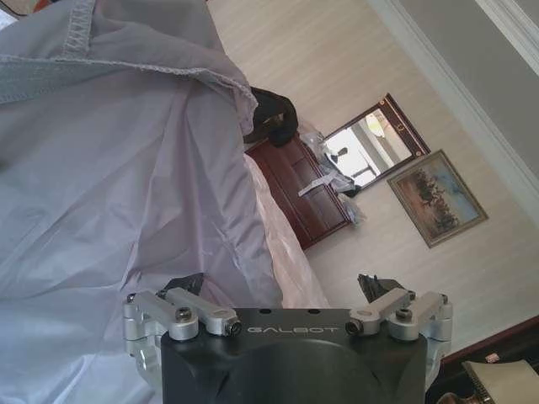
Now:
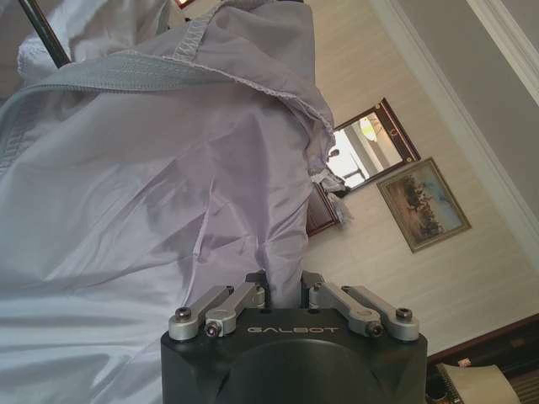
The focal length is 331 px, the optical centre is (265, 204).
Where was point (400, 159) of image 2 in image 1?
[409, 153]
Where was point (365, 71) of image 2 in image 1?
[367, 68]
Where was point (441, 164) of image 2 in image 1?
[452, 155]
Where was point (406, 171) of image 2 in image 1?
[416, 165]
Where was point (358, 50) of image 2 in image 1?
[357, 47]
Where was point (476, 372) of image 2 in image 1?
[505, 368]
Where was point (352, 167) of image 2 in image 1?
[362, 165]
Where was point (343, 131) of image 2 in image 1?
[350, 129]
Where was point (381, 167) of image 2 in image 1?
[391, 163]
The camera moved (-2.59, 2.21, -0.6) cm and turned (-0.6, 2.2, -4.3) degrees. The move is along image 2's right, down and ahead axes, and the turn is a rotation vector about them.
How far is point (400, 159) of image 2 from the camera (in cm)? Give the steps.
Match in image 1: (409, 153)
Lens distortion: small
Without the rotation = (409, 153) rotated by (0.6, -2.2, 4.3) degrees = (398, 161)
Parallax in x = 398 - 400 = -2 px, too small to triangulate
Estimated depth ≈ 344.6 cm
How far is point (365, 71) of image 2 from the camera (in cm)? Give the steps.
Match in image 1: (367, 68)
Lens distortion: small
Without the rotation = (367, 68) rotated by (0.6, -2.2, 4.3) degrees = (364, 73)
Parallax in y = 73 - 71 = 2 px, too small to triangulate
Estimated depth ≈ 362.7 cm
